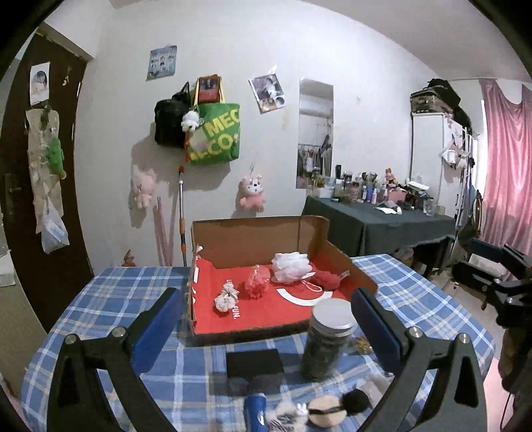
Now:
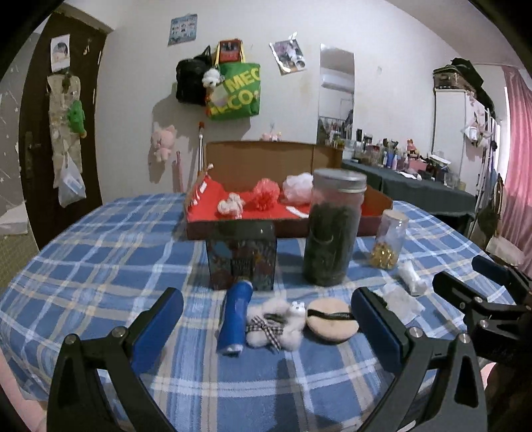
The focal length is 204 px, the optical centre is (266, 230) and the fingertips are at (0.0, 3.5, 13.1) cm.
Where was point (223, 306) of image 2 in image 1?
[244, 411]
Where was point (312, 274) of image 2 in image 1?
[308, 374]
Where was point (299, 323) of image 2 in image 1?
[304, 420]
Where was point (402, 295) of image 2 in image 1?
[379, 379]
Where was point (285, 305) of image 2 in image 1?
[292, 408]
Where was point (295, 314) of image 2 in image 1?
[300, 415]
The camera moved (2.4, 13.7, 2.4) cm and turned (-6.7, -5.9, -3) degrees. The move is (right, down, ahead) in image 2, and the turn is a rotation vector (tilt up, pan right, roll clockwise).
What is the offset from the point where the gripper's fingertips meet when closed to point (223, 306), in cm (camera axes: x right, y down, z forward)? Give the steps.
Same point in image 1: (244, 411)
Lens distortion: too large to triangulate
Estimated depth ≈ 19.3 cm
Right of the camera ≈ -4.4 cm
Down from the camera ≈ 7.7 cm
Offset = (right, down, depth) − fingertips = (-4.4, 7.7, 19.3) − (0.0, 3.5, 13.1) = (-4.4, 4.2, 6.2) cm
Would closing now pinch that exact spot? no
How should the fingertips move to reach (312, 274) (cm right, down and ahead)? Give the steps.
Same point in image 1: (308, 374)
Lens distortion: too large to triangulate
Estimated depth ≈ 23.2 cm
Right of the camera ≈ 5.4 cm
Down from the camera ≈ 5.2 cm
Offset = (right, down, depth) − fingertips = (5.4, 5.2, 23.2) − (0.0, 3.5, 13.1) = (5.4, 1.7, 10.1) cm
Would closing now pinch that exact spot? no
